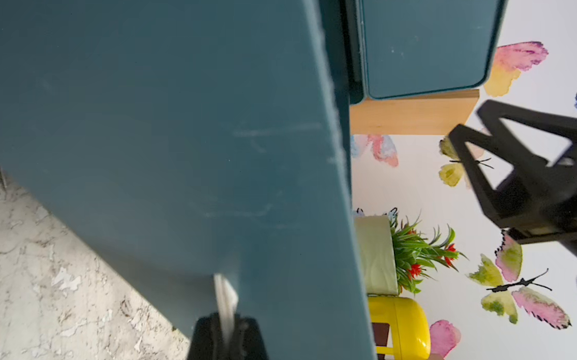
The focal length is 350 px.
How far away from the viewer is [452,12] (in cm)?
21.0

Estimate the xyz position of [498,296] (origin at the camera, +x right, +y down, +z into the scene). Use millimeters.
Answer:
(321, 166, 650)

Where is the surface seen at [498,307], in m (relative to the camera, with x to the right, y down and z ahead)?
(0.319, 0.181, 0.648)

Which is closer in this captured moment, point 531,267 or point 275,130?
point 275,130

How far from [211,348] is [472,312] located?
2.184 ft

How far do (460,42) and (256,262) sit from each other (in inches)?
8.01

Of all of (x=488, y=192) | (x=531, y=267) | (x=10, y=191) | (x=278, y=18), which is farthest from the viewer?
(x=531, y=267)

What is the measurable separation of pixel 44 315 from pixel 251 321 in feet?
0.399

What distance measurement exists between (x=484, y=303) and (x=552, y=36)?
1.483ft

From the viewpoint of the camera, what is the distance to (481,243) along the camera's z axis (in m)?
0.666

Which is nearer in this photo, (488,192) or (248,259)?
(248,259)

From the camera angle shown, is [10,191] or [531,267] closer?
[10,191]

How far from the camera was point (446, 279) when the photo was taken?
668 mm

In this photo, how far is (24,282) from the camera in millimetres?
142

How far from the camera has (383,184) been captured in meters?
0.717

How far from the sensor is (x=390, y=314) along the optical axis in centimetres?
48.4

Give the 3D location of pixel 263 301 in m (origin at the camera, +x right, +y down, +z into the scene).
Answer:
(-0.008, 0.032, 0.105)

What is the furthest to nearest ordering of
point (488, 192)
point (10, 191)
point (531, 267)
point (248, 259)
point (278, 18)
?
point (531, 267)
point (488, 192)
point (10, 191)
point (248, 259)
point (278, 18)

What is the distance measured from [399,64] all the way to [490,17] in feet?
0.169

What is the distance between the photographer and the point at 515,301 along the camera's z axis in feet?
2.111

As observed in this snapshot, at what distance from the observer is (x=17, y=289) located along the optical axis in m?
0.138

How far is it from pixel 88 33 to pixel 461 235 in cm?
71.2

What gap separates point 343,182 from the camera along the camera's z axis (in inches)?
2.58
